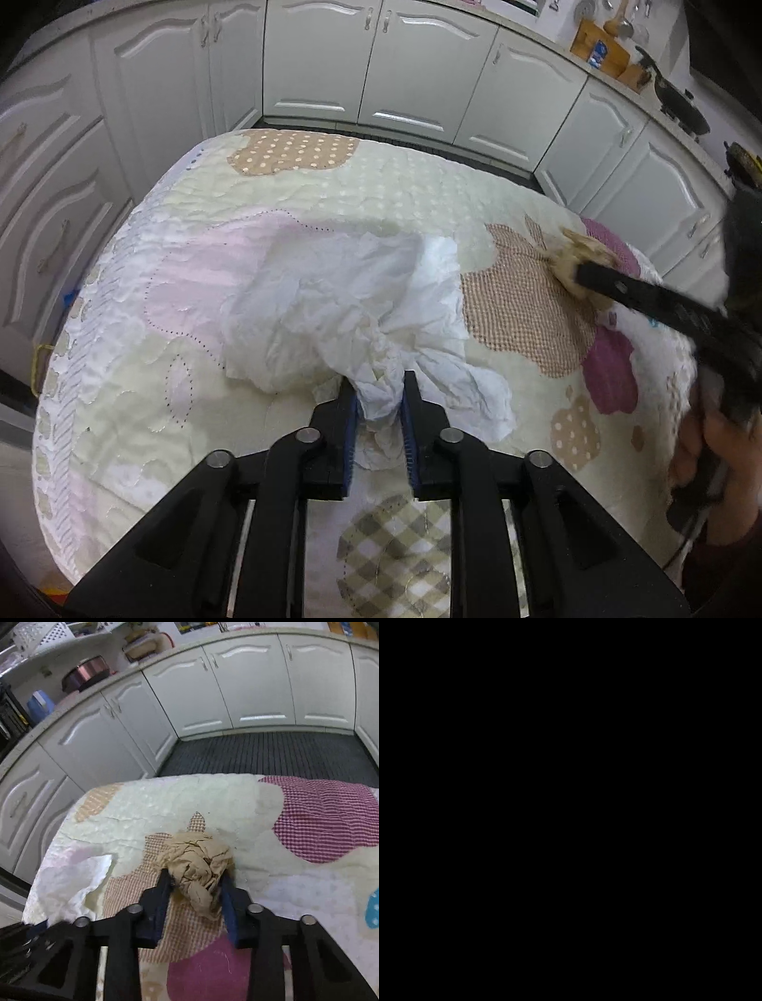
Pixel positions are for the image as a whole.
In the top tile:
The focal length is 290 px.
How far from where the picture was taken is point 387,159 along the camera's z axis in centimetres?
23.1

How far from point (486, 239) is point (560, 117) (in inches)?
55.56

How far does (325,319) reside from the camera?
0.115 m

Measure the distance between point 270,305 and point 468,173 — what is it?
0.221 m

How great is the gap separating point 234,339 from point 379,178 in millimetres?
165

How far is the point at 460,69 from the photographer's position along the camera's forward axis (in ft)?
2.891

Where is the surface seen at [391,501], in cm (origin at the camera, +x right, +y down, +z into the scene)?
(0.6, 8.5, 11.0)

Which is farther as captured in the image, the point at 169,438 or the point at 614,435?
the point at 614,435

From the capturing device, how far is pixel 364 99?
3.456 ft

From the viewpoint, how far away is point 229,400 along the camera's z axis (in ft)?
0.391

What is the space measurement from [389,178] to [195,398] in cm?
20.3

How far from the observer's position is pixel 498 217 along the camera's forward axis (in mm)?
221

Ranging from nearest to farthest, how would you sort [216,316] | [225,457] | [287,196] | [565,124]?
[225,457]
[216,316]
[287,196]
[565,124]

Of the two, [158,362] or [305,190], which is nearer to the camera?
[158,362]

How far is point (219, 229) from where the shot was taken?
0.165 metres

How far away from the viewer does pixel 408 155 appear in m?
0.240

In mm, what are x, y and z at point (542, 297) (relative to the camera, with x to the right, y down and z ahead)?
(118, -9, 187)

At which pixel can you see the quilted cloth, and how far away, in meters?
[334, 200], 0.193 meters
